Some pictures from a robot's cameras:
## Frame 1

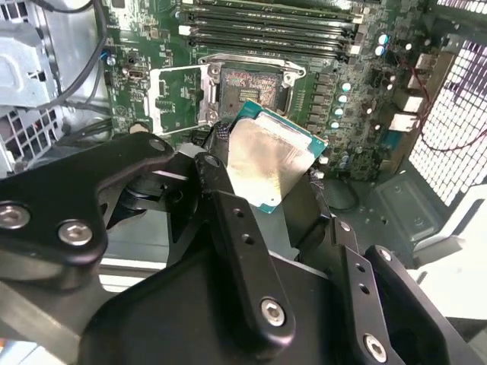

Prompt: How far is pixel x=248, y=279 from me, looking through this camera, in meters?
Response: 0.065 metres.

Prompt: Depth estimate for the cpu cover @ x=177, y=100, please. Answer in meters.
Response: 0.307 metres.

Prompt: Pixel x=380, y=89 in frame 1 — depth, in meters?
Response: 0.297 metres.

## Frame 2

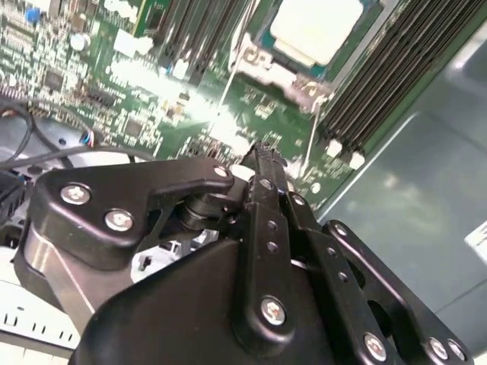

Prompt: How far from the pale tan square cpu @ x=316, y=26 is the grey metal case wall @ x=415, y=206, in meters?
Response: 0.119 metres.

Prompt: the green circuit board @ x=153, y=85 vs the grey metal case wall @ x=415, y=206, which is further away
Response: The green circuit board.

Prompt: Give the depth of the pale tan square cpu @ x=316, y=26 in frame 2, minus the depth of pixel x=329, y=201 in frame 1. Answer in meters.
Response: -0.153 metres.

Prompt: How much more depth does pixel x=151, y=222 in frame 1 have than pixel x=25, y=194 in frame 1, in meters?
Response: 0.214 metres.

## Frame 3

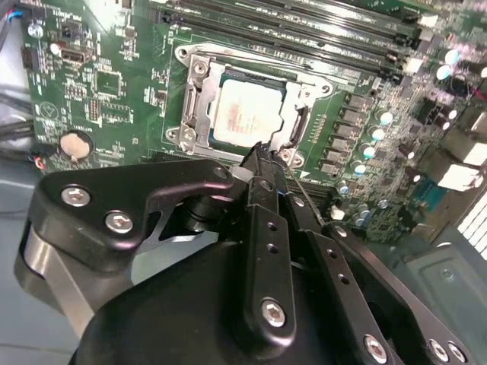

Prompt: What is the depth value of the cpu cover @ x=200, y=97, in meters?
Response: 0.194 metres.

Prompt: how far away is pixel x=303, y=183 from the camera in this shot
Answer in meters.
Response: 0.236 metres.

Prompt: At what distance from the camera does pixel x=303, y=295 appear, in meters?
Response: 0.081 metres.

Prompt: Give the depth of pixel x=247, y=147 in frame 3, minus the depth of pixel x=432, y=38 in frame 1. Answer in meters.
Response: -0.054 metres.

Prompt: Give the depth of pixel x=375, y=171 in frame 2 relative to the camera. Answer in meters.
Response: 0.216 metres.

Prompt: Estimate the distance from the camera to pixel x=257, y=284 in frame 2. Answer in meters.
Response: 0.067 metres.

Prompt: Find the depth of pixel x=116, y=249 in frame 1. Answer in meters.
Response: 0.236 metres.

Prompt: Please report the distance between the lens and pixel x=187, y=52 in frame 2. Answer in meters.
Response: 0.186 metres.

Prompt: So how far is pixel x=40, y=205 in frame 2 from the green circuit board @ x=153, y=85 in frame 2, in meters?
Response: 0.156 metres.

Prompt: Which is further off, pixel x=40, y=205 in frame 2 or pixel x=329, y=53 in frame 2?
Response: Pixel x=329, y=53 in frame 2.

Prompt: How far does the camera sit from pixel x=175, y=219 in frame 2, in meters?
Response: 0.108 metres.

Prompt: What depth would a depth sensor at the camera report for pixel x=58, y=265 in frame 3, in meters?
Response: 0.066 metres.

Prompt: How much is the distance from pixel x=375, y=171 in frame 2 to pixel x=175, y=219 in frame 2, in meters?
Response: 0.163 metres.

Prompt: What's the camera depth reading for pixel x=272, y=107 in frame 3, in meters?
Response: 0.197 metres.

